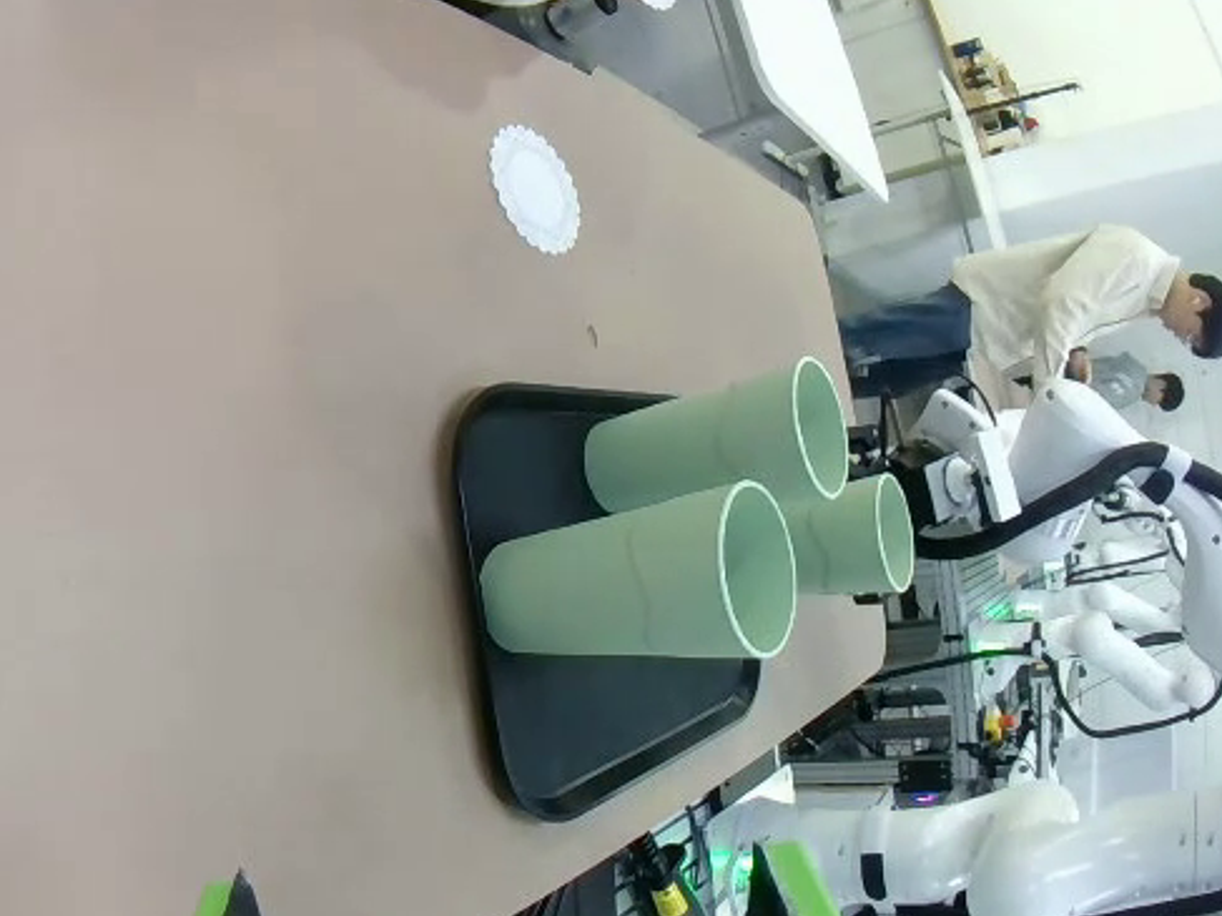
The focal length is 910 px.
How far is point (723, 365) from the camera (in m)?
0.79
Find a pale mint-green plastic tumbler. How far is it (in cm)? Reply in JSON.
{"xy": [686, 575], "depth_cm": 40.9}
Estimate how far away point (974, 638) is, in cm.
235.1
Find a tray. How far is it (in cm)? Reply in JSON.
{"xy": [580, 726], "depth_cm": 56.8}
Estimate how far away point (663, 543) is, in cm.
42.1
